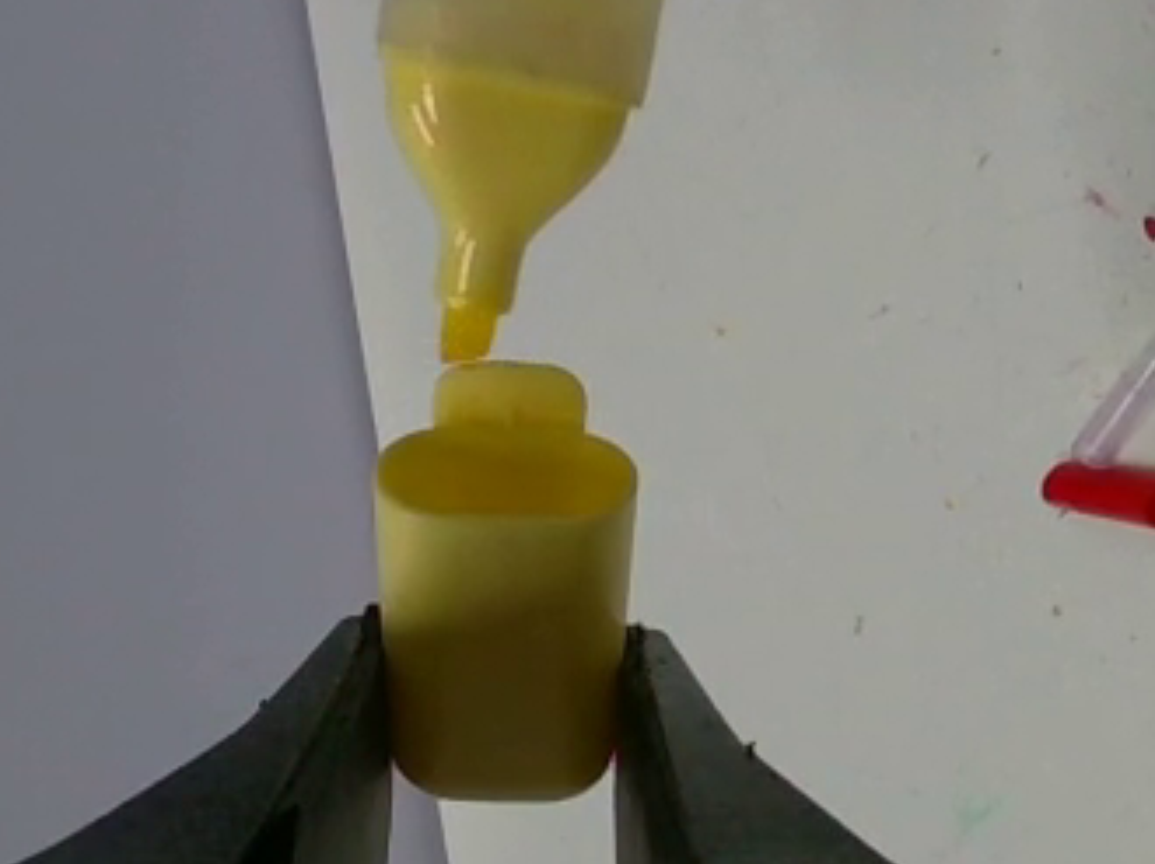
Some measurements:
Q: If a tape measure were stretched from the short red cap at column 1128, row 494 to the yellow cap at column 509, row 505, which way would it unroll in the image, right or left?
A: left
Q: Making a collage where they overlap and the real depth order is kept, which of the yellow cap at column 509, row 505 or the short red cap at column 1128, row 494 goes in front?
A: the yellow cap
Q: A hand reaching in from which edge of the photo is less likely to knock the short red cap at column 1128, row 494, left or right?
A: left
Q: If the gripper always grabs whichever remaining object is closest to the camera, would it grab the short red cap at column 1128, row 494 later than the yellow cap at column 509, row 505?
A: yes
